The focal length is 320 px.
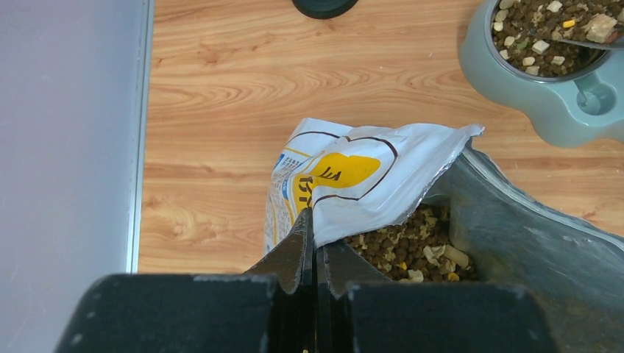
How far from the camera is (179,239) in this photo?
468 millimetres

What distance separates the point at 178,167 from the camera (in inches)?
18.80

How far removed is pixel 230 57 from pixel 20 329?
1.459ft

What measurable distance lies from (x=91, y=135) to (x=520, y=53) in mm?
580

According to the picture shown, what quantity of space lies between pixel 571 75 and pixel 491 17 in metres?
0.10

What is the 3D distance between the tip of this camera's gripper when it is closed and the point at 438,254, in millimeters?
172

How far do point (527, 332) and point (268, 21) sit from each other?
0.51m

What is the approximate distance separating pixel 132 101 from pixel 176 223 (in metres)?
0.21

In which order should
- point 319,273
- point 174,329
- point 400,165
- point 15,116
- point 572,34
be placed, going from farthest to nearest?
point 15,116, point 572,34, point 400,165, point 319,273, point 174,329

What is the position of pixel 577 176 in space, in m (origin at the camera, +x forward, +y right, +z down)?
(0.365, 0.301, -0.003)

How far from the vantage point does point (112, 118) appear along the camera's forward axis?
495mm

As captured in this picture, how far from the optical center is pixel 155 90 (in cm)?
49.7

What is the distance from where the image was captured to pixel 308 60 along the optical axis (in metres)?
0.45

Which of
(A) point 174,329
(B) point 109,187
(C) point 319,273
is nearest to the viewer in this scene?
(A) point 174,329

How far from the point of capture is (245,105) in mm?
462

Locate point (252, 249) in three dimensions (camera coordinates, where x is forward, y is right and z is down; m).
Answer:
(0.443, -0.090, 0.097)

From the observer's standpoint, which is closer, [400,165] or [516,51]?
[400,165]

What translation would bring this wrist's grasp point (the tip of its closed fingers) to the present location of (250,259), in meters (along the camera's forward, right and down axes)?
(0.293, -0.092, 0.093)

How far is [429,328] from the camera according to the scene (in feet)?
0.11

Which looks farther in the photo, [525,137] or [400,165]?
[525,137]

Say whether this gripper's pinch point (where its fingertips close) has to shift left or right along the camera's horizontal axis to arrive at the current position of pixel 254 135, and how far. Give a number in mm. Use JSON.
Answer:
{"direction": "left", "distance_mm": 88}

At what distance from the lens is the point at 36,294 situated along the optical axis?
1.320 feet

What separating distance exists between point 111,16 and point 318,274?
1.921 feet

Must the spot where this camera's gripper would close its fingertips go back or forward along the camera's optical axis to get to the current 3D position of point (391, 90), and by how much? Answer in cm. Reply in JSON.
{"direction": "forward", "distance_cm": 26.9}

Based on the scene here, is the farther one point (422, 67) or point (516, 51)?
point (422, 67)

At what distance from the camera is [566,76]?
1.074ft

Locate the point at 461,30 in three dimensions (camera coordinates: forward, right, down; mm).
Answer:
(405, 184, -192)
